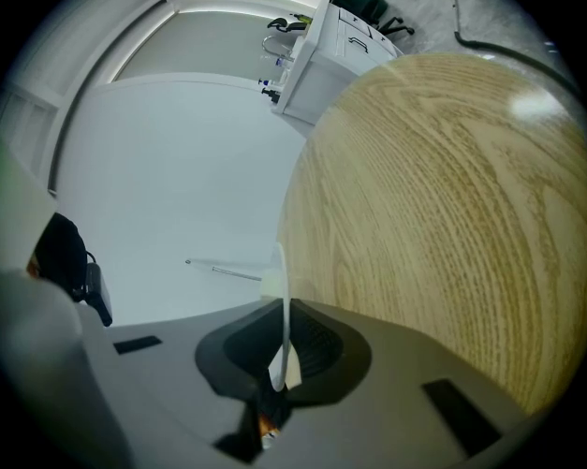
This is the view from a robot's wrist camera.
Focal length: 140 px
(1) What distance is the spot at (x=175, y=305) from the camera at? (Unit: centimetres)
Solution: Approximately 69.6 cm.
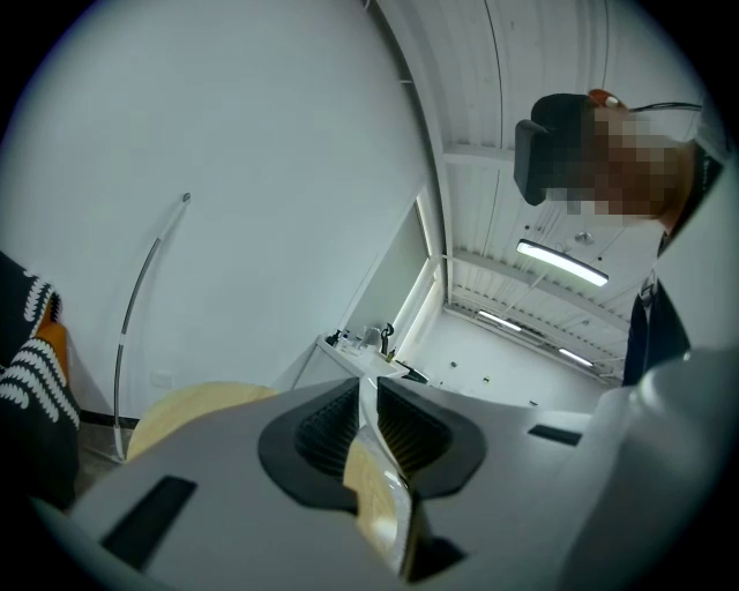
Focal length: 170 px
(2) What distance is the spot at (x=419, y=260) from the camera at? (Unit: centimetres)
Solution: Approximately 253.6 cm.
